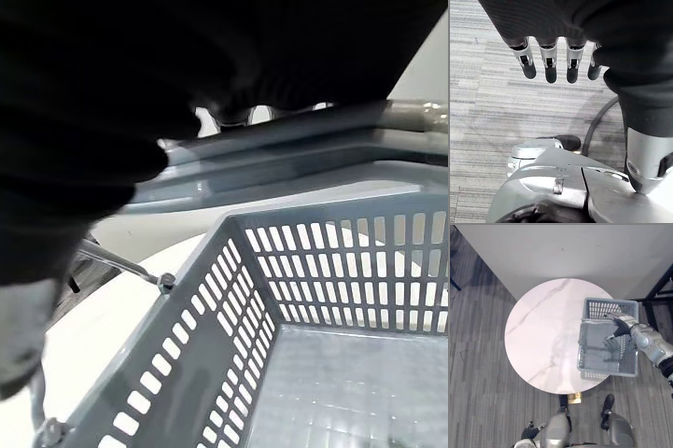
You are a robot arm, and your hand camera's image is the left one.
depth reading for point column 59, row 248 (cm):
8
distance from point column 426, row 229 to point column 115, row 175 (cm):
30
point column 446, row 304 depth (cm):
31
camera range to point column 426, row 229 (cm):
27
